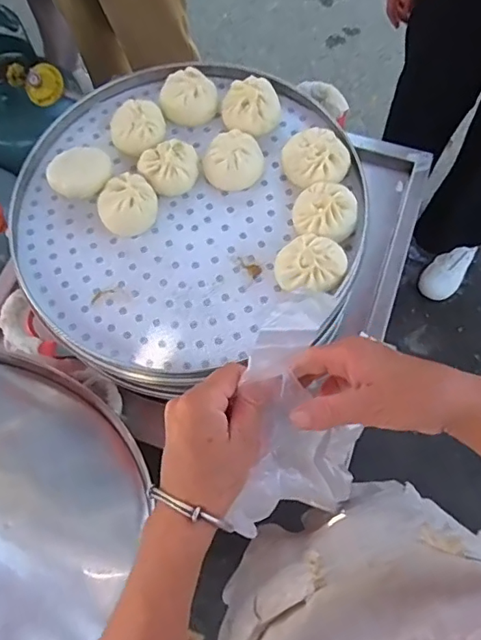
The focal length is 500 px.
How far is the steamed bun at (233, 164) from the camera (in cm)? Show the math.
Endpoints: (201, 160), (264, 160)
Physical span ≈ 8.5 cm
Apparent span = 264 − 201 = 63 px
Depth = focal length × physical span / apparent span = 500 × 8.5 / 63 = 67.5 cm
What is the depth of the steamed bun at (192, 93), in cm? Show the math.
Endpoints: (188, 66), (188, 127)
Physical span ≈ 8.7 cm
Apparent span = 127 − 66 = 61 px
Depth = focal length × physical span / apparent span = 500 × 8.7 / 61 = 71.3 cm
